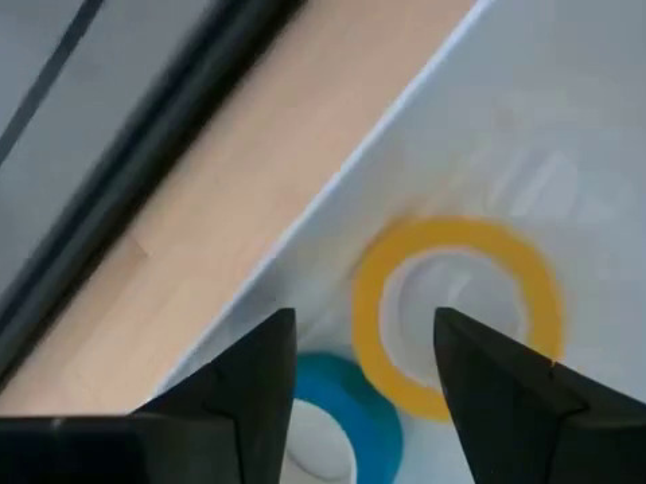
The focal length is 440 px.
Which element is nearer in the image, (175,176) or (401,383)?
(401,383)

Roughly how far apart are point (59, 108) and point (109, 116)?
0.712 ft

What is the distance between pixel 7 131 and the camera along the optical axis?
1501mm

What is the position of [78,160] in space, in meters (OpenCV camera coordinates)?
(-0.784, -0.262, 1.392)

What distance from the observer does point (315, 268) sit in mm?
166

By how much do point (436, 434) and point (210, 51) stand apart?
161 mm

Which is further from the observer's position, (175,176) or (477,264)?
(175,176)

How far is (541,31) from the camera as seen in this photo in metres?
0.136

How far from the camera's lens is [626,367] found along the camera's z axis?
13.0 cm

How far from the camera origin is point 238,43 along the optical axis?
164mm

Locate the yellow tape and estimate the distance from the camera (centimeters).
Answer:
[540, 289], 13.6 centimeters

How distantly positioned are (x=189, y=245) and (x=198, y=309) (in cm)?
2.8

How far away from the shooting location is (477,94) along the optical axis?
5.66 inches

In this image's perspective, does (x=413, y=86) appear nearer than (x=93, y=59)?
Yes

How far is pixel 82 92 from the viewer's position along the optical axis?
4.519ft

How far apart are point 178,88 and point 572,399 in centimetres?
16.3

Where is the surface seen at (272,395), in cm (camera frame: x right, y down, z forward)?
(-0.9, 2.8, 7.8)

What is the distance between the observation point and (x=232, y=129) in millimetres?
177
